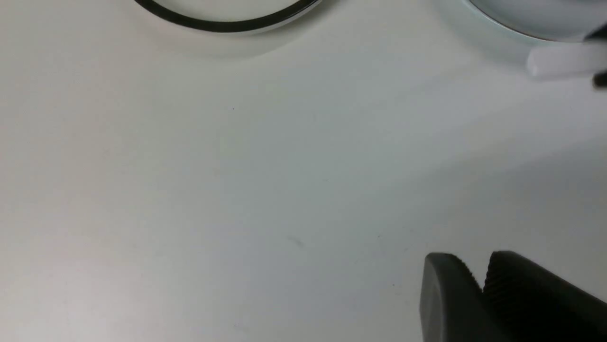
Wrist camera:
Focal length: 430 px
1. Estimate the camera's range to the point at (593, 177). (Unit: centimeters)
about 28.7 cm
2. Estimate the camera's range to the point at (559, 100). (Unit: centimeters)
about 29.7 cm
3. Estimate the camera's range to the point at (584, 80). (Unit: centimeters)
about 30.0 cm
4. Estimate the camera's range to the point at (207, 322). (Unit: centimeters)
about 27.6 cm
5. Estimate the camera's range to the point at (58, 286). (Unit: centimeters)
about 28.3 cm
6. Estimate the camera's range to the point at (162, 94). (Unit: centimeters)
about 30.5 cm
